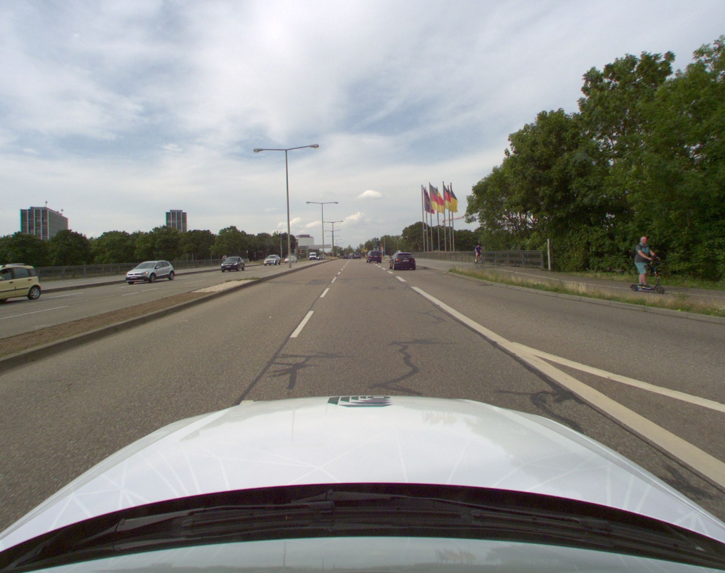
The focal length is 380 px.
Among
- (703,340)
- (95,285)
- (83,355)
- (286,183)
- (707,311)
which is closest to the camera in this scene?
(83,355)

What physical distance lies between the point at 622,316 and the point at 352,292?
8.09 metres

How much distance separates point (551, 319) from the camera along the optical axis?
8.52 metres

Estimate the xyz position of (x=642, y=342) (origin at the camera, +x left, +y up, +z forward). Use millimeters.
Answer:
(-4594, -889, 6489)

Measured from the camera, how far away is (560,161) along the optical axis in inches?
657

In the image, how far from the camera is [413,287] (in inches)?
612

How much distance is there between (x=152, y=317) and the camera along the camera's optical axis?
878 centimetres

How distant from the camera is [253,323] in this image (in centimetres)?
831

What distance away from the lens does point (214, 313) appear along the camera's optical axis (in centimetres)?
962

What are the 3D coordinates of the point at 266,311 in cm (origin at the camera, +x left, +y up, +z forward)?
(252, -63, 992)

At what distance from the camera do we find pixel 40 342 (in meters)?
6.17

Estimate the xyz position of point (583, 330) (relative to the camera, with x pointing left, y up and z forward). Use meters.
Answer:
(-4.14, -0.81, 7.40)

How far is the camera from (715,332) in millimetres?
7464

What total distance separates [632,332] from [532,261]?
21372 millimetres

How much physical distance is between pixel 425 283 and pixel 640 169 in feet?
30.4

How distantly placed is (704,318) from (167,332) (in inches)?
465

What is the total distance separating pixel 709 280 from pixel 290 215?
87.3ft

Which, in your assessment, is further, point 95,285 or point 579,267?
point 95,285

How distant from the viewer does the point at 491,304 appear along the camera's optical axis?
35.4 feet

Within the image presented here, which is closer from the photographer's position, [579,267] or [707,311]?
[707,311]

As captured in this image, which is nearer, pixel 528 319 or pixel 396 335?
pixel 396 335

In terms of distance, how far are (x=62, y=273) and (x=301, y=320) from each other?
2764 cm

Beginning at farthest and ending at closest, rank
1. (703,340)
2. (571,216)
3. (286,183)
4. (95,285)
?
(286,183) → (95,285) → (571,216) → (703,340)
